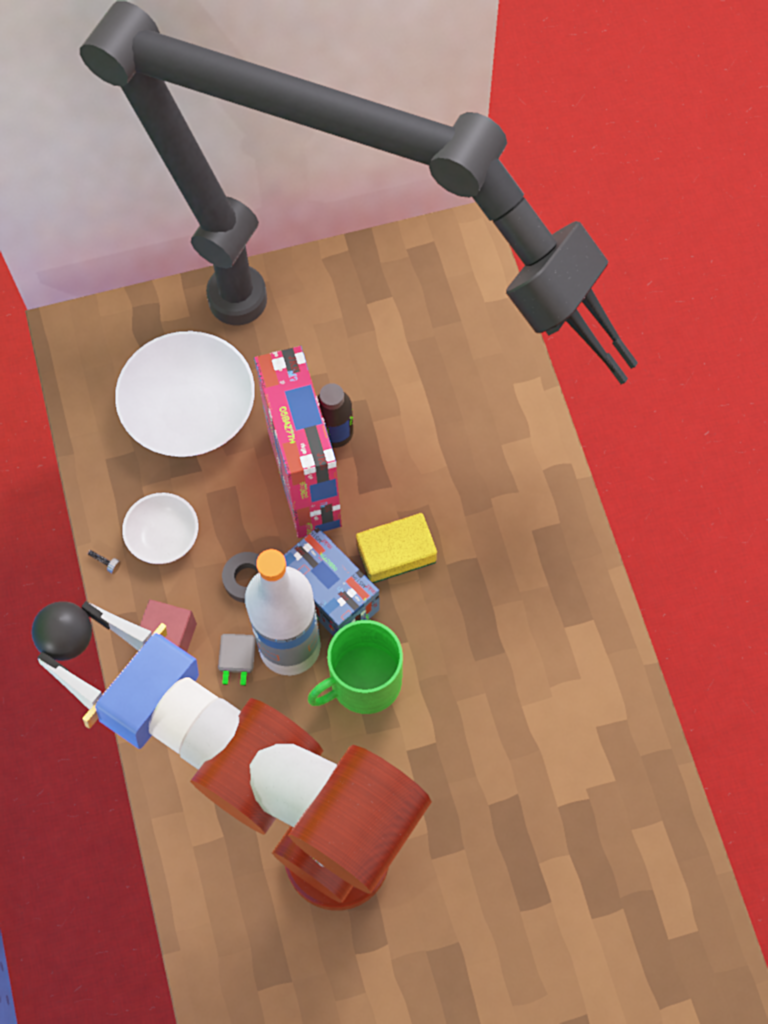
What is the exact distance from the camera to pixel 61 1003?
2.34 m

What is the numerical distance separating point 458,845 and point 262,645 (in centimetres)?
33.0

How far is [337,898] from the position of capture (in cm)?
162.5

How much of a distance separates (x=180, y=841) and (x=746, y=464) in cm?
134.1

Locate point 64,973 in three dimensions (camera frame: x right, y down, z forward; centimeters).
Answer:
(-50.0, 72.2, 236.0)

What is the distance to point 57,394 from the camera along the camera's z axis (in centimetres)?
200.4

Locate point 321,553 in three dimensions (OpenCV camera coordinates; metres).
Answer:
(-0.076, 0.050, 1.836)

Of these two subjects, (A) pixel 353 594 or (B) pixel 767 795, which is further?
(B) pixel 767 795

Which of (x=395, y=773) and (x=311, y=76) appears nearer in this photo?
(x=395, y=773)

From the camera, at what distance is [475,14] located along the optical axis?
1861mm

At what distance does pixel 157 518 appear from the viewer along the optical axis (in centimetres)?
193.3

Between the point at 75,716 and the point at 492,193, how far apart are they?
4.257 ft

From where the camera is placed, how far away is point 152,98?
5.486 feet

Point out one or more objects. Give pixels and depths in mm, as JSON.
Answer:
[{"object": "ball", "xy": [62, 630], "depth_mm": 1557}, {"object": "sponge", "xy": [396, 548], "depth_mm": 1879}]

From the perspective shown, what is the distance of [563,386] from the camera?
107.65 inches

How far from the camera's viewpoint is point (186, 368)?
200.4cm

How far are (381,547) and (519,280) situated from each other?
417 mm
